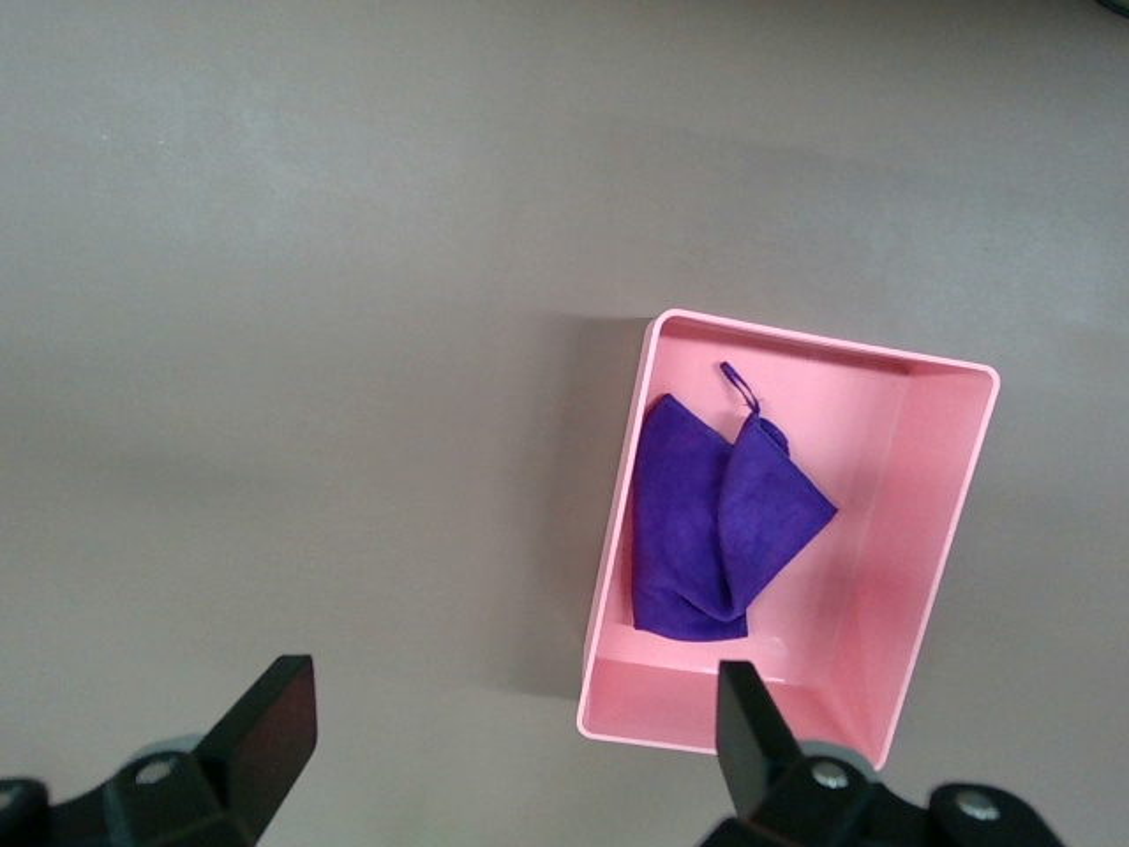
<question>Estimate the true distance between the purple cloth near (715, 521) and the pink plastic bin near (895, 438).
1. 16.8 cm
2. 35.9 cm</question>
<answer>1.</answer>
